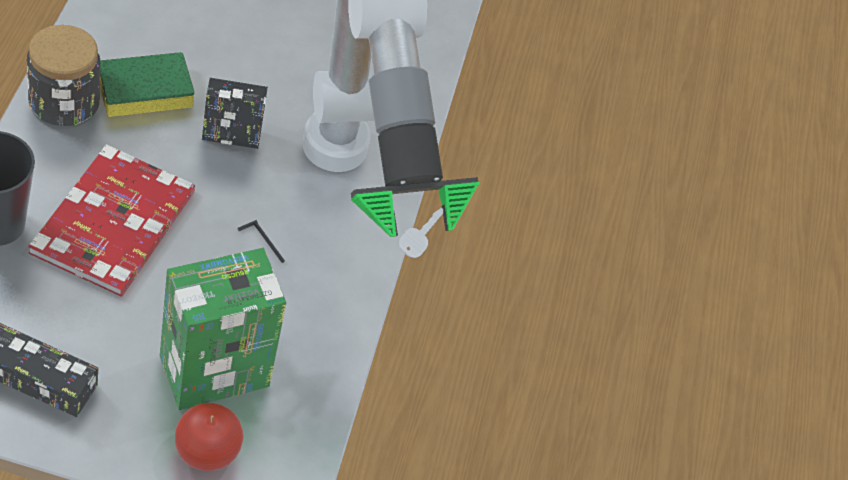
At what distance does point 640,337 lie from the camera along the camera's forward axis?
9.150ft

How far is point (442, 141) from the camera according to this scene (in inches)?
117.49

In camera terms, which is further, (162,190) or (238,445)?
(162,190)

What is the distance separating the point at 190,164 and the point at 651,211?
1.407 metres

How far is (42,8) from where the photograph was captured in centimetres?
299.5

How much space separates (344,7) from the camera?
1.656 metres

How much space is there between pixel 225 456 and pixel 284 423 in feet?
0.336

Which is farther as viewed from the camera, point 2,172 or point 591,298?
point 591,298

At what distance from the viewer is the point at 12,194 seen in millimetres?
1579

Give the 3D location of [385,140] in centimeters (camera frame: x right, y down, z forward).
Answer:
(-3.8, -9.7, 145.7)

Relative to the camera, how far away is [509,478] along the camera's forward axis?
8.400ft

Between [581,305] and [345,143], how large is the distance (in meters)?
1.113

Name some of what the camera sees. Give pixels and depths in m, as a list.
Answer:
- box (234, 113): 1.759 m

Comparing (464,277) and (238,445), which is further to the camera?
(464,277)

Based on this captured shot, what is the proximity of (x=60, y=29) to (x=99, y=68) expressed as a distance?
2.48 inches

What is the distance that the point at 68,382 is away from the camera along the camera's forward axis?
1534mm

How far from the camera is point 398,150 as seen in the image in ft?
4.750

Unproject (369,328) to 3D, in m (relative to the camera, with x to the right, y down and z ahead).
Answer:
(-0.062, 0.100, 1.686)
